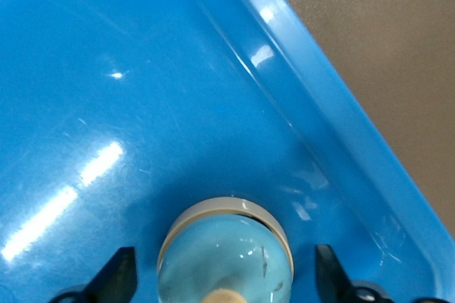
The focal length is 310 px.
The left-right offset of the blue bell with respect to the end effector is 0.004 m to the right.
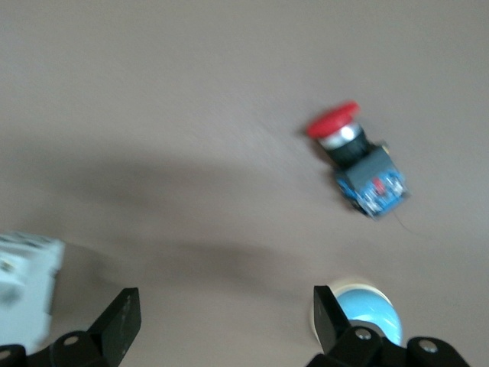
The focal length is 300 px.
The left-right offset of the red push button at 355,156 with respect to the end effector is 0.087 m to the right.
